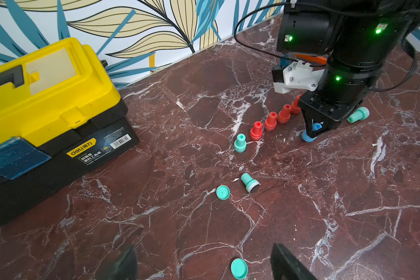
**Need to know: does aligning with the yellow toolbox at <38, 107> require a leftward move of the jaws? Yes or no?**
yes

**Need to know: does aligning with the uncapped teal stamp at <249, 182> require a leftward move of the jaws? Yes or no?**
no

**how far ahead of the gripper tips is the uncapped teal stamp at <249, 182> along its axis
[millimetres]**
about 206 mm

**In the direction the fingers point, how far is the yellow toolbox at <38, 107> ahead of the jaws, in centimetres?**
about 18.8 cm

